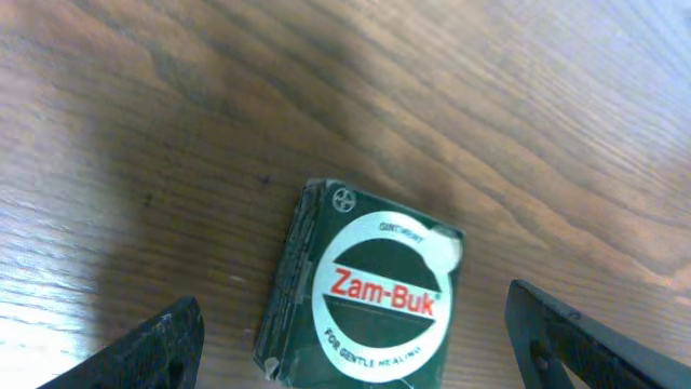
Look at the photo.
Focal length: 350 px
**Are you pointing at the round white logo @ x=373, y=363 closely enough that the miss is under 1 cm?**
No

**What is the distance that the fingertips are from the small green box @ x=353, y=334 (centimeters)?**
1.7 cm

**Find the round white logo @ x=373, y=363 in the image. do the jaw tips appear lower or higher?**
Higher

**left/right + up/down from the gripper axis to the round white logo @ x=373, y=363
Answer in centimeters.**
1.0 cm right, 2.4 cm down

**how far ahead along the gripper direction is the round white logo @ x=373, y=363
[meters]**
0.006 m

